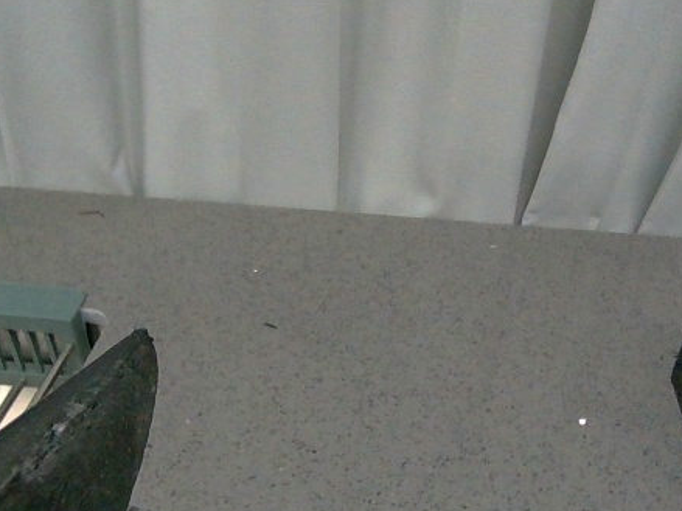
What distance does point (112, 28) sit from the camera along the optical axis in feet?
1.86

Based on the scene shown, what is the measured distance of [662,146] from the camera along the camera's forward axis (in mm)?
595

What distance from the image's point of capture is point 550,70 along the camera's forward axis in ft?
1.82

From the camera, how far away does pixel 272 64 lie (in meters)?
0.56

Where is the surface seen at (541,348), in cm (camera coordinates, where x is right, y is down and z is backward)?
(16.1, 7.5, -49.8)

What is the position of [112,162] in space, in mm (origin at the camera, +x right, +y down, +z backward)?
(-236, -97, -643)

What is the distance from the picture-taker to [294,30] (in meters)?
0.54

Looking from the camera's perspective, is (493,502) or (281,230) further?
(281,230)

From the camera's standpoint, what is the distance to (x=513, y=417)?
1.441 feet

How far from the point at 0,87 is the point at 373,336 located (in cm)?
42.0

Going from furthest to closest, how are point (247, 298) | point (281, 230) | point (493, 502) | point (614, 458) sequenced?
1. point (281, 230)
2. point (247, 298)
3. point (614, 458)
4. point (493, 502)

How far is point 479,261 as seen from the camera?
59.1cm

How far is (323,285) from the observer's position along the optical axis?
1.803ft

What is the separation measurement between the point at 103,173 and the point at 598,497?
21.20 inches

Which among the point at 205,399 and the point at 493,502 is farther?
the point at 205,399

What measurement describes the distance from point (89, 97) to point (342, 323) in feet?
1.09

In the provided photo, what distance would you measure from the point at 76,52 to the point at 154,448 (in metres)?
0.37

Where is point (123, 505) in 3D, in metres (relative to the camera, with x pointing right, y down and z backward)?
(-0.031, 0.036, -0.090)

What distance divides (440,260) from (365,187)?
0.11m

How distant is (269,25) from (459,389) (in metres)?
0.34

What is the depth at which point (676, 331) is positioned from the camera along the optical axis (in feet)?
1.72

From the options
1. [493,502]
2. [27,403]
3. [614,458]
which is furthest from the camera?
[27,403]

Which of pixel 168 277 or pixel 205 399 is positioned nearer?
pixel 205 399
